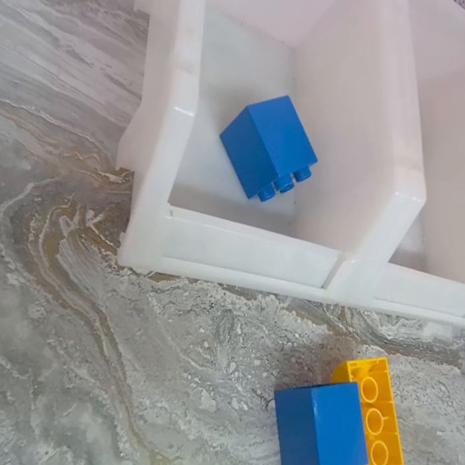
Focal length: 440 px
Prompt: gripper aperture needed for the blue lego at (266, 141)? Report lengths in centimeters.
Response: The blue lego at (266, 141) is approximately 4 cm in width.

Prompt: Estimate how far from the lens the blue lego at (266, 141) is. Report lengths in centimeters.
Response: The estimated depth of the blue lego at (266, 141) from the camera is 23 cm.

